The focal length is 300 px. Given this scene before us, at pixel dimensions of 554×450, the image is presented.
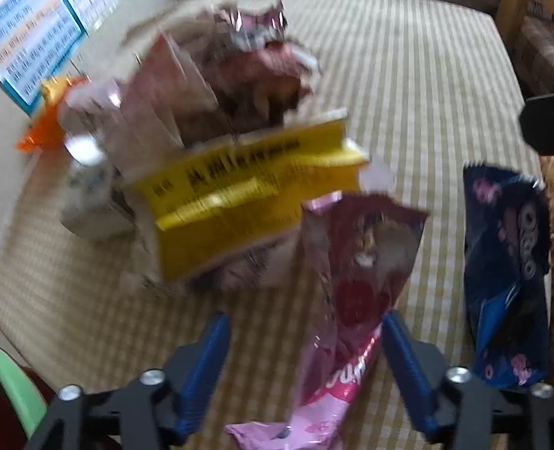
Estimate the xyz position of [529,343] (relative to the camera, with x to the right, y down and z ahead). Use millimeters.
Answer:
(122, 57, 102)

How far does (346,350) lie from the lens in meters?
0.128

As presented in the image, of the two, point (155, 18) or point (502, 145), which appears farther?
point (155, 18)

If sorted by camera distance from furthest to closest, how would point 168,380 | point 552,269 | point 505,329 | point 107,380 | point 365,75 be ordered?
point 365,75, point 107,380, point 552,269, point 505,329, point 168,380

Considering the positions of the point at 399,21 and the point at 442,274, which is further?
the point at 399,21

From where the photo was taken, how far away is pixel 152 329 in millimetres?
174

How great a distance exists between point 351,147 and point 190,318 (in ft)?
0.443

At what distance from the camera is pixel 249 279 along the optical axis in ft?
0.487

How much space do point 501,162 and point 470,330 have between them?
5.02 inches

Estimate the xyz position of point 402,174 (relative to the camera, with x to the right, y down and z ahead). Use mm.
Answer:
(82, -34, 186)

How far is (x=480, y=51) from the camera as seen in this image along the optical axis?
233mm

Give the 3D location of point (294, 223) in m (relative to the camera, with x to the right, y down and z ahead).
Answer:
(0.008, -0.001, 0.144)

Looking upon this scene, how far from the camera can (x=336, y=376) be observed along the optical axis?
122 mm

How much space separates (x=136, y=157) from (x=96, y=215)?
3.03 inches

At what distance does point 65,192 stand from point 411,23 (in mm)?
379

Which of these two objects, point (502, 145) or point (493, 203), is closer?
point (493, 203)

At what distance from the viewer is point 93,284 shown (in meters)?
0.197

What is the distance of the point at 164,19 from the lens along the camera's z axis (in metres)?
0.382

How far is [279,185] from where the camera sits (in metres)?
0.137

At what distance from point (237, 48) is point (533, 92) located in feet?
1.790

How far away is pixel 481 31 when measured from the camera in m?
0.251

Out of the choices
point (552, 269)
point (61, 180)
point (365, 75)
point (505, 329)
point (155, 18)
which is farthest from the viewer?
point (155, 18)

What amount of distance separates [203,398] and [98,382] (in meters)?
0.145
